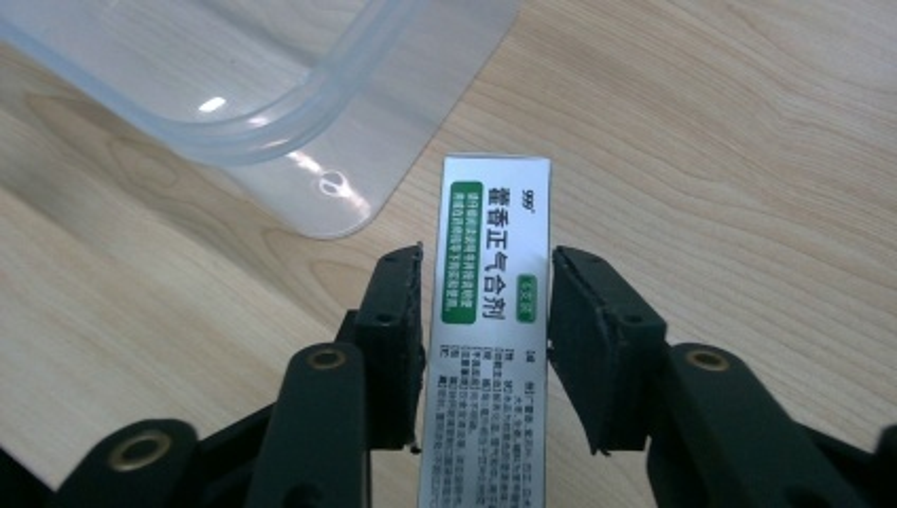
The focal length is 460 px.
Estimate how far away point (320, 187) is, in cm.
21.7
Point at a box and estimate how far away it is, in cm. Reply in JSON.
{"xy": [483, 413], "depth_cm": 9.0}
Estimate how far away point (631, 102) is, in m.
0.226
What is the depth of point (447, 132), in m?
0.225
